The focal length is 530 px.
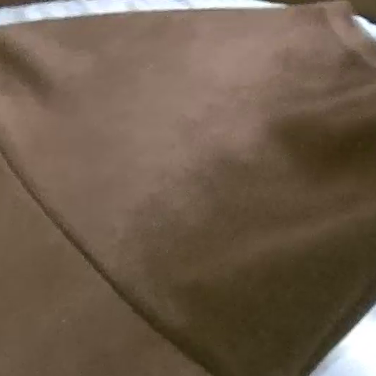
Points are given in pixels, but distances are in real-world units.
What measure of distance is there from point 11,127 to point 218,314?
0.352 ft

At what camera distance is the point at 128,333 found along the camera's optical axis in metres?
0.16

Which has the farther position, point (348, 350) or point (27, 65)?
point (27, 65)

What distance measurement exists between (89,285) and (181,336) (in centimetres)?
3.4

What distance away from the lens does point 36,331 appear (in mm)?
152

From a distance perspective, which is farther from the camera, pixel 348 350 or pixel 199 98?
pixel 199 98

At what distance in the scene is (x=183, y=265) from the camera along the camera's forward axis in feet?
0.58

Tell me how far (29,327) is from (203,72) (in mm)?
145

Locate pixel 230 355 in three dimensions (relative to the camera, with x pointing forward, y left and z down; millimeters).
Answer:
(162, -13, 53)

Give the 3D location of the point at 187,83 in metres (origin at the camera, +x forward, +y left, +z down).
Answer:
(0.239, 0.001, -0.048)

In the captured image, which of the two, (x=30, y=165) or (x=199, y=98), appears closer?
(x=30, y=165)

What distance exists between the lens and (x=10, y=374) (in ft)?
0.46

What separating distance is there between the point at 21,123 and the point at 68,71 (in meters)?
0.04

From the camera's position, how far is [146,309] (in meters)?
0.17

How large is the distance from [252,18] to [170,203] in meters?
0.13

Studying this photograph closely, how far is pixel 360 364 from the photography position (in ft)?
0.58

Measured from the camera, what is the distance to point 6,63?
0.723 feet

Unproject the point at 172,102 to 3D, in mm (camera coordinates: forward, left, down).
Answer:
(229, 7, -38)

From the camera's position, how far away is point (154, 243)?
7.17 inches

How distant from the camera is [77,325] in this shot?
157mm

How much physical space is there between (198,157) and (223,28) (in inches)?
3.66
